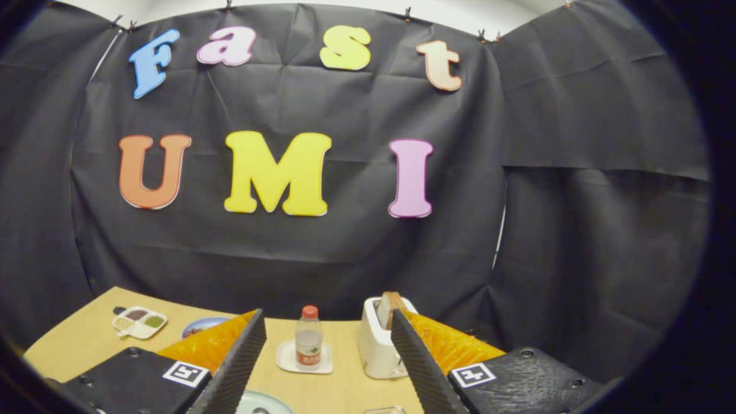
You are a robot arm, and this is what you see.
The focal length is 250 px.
What's the distance from my viewpoint to the red cap seen at (310, 312)?
A: 43.7 cm
B: 62.2 cm
Answer: A
how far the point at (341, 194) from the white toaster seen at (379, 346)
A: 113.6 cm
B: 55.6 cm
Answer: B
In this image, which is closer: the white toaster seen at (379, 346) or the point at (370, 61)?
A: the point at (370, 61)
B: the white toaster seen at (379, 346)
Answer: B
What's the camera's distance to the divided snack tray seen at (140, 322)?
A: 68.9 cm
B: 41.6 cm
C: 25.1 cm
Answer: B
Checking: how far is the point at (440, 57) from my camera right now?
A: 86.6 cm
B: 28.4 cm
C: 49.6 cm
Answer: A
What's the 3D distance the divided snack tray seen at (140, 322) to the point at (304, 118)?
A: 53.5 cm
B: 92.4 cm
C: 159.7 cm
Answer: B
The red cap seen at (310, 312) is how far from the point at (427, 219)?
A: 58.9 cm
B: 121.7 cm
Answer: A
